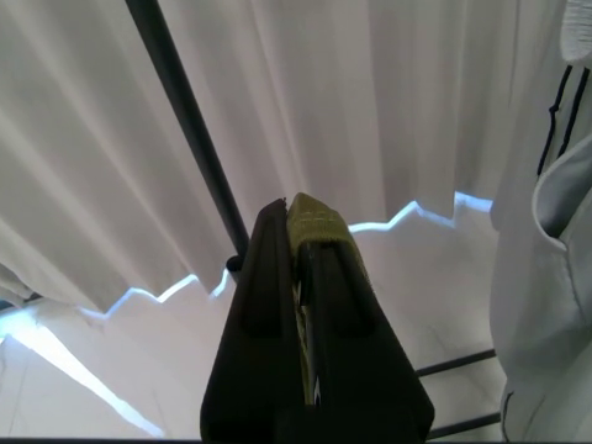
Determine whether the surface at column 20, row 173 or the surface at column 19, row 260 is closer to the camera.
Answer:
the surface at column 20, row 173
Determine whether the surface at column 84, row 183 or the surface at column 207, row 38 is closer to the camera.
Answer:
the surface at column 207, row 38
Let me know the depth of the surface at column 495, row 45. Round it.
Answer:
around 106 cm
How far does the surface at column 287, row 90 lie from the point of view of this shot? Round it.
Answer:
around 100 cm
please estimate depth for the surface at column 68, row 222
Round it.
Answer:
around 113 cm
The surface at column 19, row 260 and the surface at column 207, row 38: distance? Round it.
Answer:
around 92 cm
how far apart the surface at column 68, row 222 and the surface at column 287, row 90
Round it.
Answer:
around 74 cm
I need the actual distance from the surface at column 84, row 183 to the surface at column 495, row 45, not the on-screen one. Round it.
Answer:
around 113 cm
